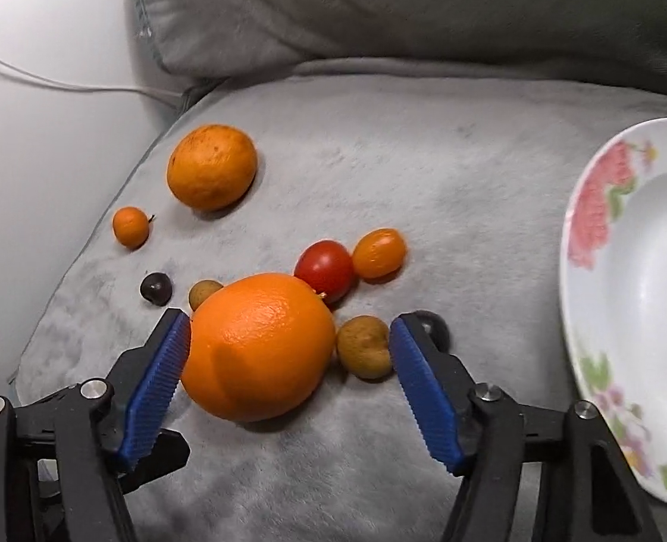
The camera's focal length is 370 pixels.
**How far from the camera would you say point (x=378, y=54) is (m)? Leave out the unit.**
0.275

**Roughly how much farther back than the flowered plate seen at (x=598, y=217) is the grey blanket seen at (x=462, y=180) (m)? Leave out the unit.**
0.066

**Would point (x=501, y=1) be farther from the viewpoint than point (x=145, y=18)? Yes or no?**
no

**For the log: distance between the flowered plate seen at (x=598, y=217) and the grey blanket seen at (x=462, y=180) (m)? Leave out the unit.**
0.086

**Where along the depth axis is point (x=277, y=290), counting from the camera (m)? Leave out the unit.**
0.150

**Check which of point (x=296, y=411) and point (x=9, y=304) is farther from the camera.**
point (x=9, y=304)

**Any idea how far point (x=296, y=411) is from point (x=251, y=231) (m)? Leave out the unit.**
0.130

